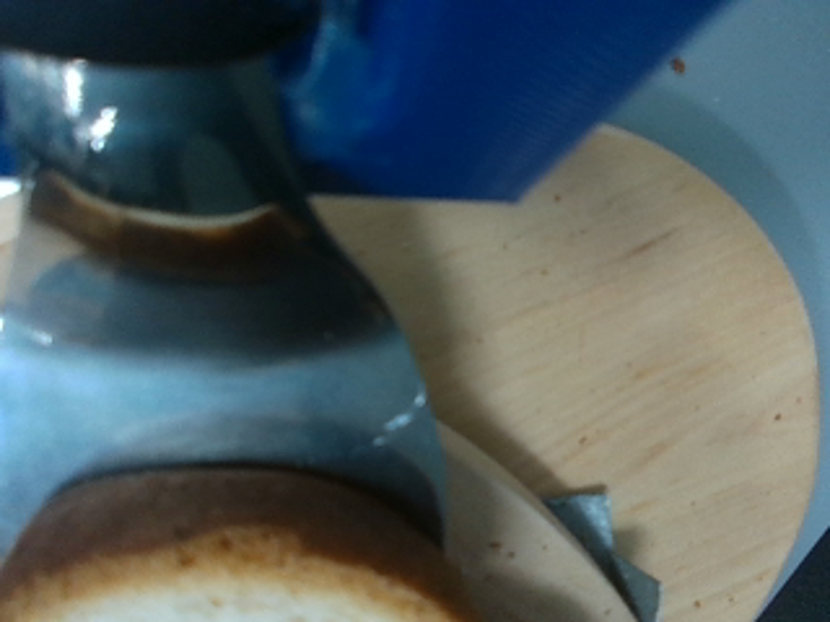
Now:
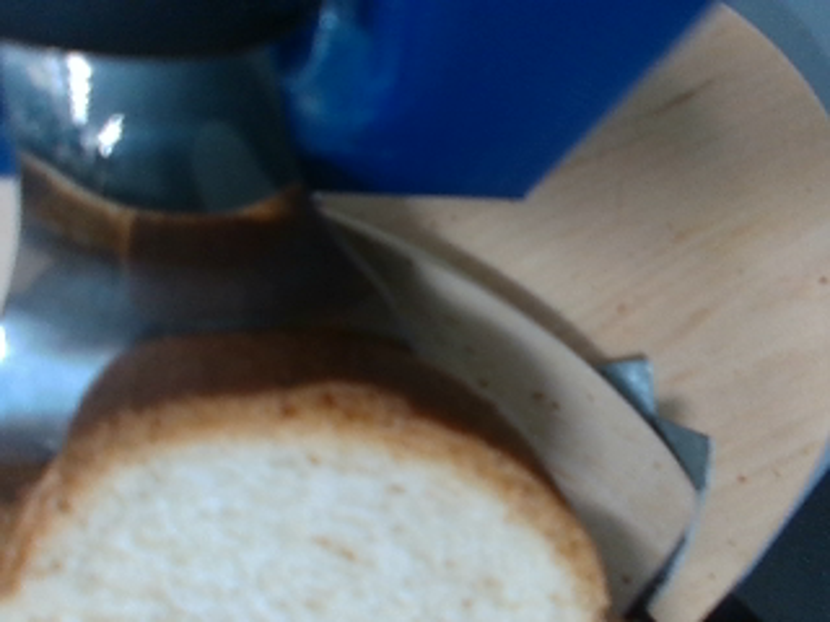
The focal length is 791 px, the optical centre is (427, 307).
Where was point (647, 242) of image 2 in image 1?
[608, 380]
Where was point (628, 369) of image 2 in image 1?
[587, 501]
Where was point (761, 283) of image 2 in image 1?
[717, 419]
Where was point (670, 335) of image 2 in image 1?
[629, 467]
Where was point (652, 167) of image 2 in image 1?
[614, 310]
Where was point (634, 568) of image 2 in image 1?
out of view
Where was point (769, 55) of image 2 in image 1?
[727, 208]
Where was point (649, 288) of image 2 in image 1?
[610, 423]
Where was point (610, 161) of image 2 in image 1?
[574, 305]
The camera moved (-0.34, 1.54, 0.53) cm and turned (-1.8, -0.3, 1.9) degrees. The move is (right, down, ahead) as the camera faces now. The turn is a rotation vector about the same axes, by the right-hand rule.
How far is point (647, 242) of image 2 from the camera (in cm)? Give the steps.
Match in image 1: (608, 380)
Lens distortion: small
Corrected for the turn = (608, 380) rotated by (1.8, 0.3, -1.9) degrees = (614, 349)
Shift in y = 349 - 242 = 107 px
Pixels from centre = 349 - 307 = 42 px
Depth = (focal length * move down - pixels from centre * move ahead) / shift = (791 * 1.54 - 42 * 0.53) / 107 = (1218.14 - 22.26) / 107 = 1195.88 / 107 = 11.2 cm
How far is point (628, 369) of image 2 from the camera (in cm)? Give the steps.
Match in image 1: (587, 501)
Lens distortion: small
Corrected for the turn = (587, 501) rotated by (1.8, 0.3, -1.9) degrees = (596, 470)
Shift in y = 470 - 369 = 101 px
Pixels from centre = 470 - 307 = 163 px
Depth = (focal length * move down - pixels from centre * move ahead) / shift = (791 * 1.54 - 163 * 0.53) / 101 = (1218.14 - 86.39) / 101 = 1131.75 / 101 = 11.2 cm
